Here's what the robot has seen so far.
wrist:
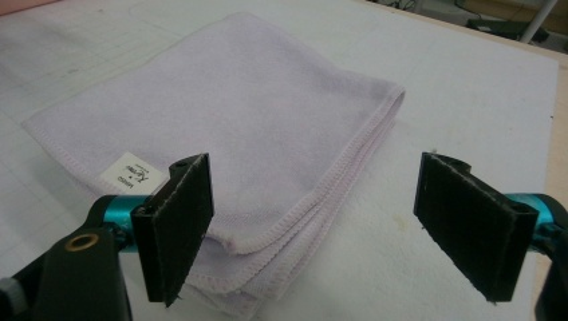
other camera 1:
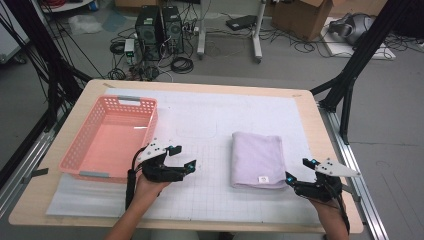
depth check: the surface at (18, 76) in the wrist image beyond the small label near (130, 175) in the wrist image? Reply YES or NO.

YES

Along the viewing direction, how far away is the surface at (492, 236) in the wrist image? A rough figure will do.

~7 cm

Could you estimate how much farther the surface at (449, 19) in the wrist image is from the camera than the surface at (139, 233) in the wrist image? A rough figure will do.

~189 cm

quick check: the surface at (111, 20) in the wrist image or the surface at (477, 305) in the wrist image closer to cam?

the surface at (477, 305) in the wrist image

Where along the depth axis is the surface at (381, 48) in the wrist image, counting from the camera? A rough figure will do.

~32 cm

